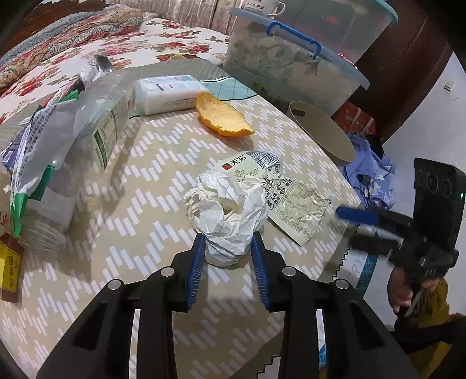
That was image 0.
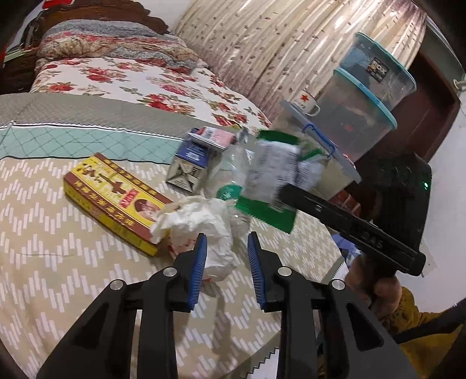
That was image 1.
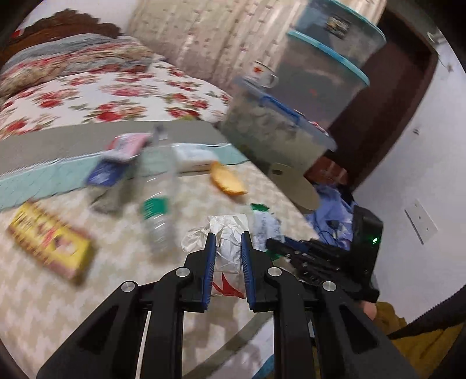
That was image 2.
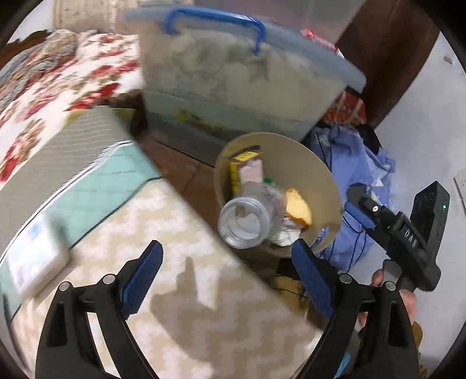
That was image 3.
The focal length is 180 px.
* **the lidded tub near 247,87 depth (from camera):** 25.6 centimeters
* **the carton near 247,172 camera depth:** 28.8 centimeters
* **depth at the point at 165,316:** 13.0 centimeters
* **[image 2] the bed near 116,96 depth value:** 61.1 centimeters
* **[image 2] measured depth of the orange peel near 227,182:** 35.6 centimeters
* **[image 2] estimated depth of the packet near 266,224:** 25.5 centimeters
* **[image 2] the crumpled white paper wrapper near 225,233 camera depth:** 12.9 centimeters
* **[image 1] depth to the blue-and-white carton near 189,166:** 21.9 centimeters
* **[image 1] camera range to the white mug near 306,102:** 60.6 centimeters
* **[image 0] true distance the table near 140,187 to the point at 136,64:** 54.0 centimeters
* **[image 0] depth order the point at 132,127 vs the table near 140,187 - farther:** the point at 132,127
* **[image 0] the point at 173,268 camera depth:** 8.3 centimeters
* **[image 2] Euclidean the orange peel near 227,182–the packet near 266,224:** 13.6 centimeters
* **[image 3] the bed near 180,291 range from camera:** 14.6 centimeters
